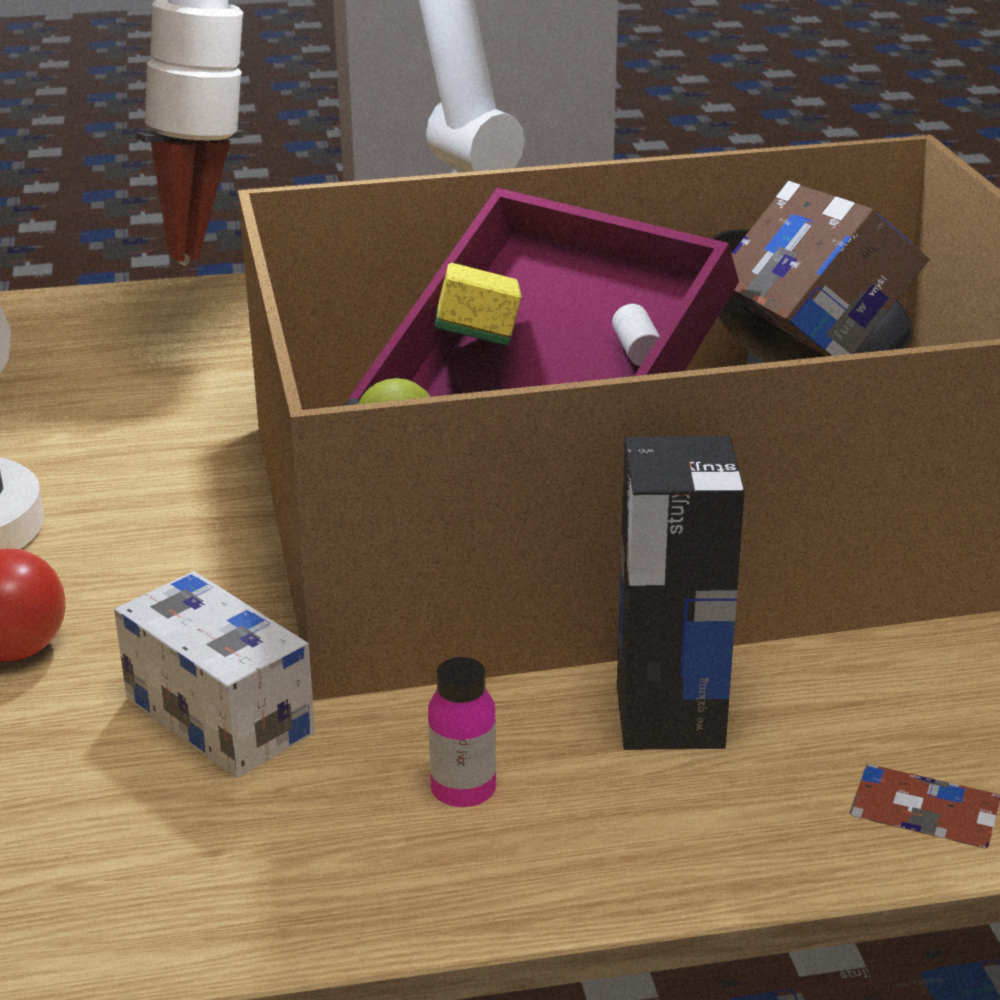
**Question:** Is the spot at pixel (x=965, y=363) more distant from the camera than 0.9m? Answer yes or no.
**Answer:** yes

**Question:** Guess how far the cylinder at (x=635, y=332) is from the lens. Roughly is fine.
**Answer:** 1.3m

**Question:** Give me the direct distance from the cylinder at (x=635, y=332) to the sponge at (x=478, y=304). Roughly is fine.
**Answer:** 0.1m

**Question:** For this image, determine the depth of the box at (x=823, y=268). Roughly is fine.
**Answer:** 1.3m

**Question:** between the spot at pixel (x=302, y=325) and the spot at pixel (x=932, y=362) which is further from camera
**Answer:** the spot at pixel (x=302, y=325)

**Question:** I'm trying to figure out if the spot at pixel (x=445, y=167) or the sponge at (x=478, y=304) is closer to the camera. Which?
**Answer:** the sponge at (x=478, y=304)

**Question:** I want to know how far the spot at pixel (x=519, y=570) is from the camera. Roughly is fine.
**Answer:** 1.2m

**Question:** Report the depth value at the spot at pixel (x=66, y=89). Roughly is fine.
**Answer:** 4.9m

